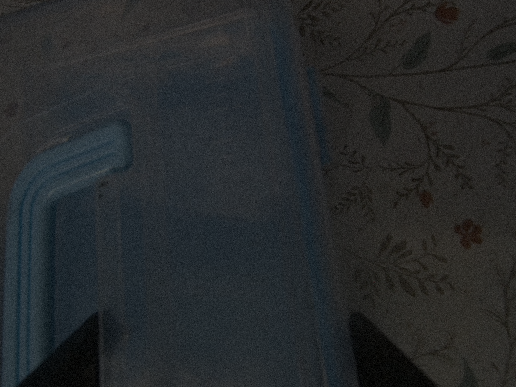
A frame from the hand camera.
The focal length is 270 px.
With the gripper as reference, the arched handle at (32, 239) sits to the left.
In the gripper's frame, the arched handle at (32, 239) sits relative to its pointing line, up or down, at 0.021 metres up.
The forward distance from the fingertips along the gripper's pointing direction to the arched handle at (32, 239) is 0.020 metres.
